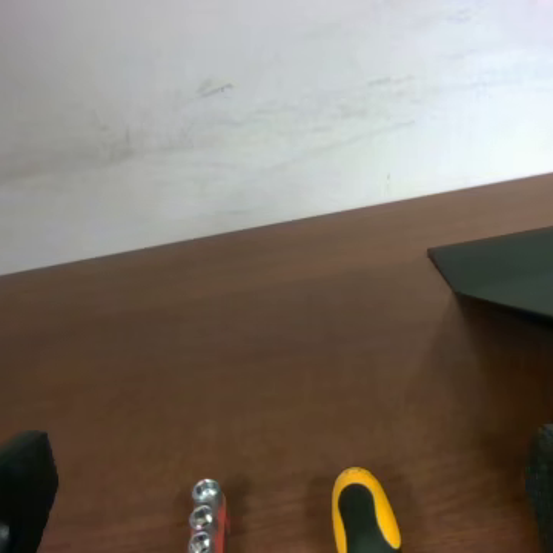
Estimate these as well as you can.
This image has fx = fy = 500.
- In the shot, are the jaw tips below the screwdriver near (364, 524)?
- No.
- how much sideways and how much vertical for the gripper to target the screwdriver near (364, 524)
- 3.3 centimetres to the right, 13.2 centimetres down.
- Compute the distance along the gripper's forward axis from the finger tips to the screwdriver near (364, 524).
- 8.6 centimetres.
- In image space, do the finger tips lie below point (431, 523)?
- No.
